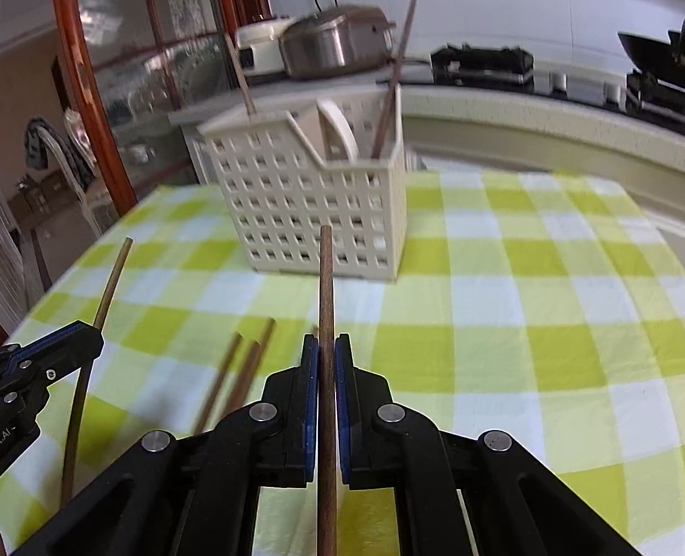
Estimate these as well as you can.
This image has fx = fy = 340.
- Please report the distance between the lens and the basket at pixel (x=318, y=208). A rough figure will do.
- The basket at pixel (x=318, y=208) sits about 25 centimeters away.
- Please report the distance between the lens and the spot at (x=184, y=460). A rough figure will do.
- The spot at (x=184, y=460) sits about 6 centimeters away.
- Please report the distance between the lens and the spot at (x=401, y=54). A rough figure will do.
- The spot at (x=401, y=54) sits about 23 centimeters away.
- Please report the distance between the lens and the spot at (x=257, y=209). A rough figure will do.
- The spot at (x=257, y=209) sits about 27 centimeters away.
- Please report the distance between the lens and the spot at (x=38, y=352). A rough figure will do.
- The spot at (x=38, y=352) sits about 11 centimeters away.
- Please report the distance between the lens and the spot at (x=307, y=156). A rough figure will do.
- The spot at (x=307, y=156) sits about 23 centimeters away.
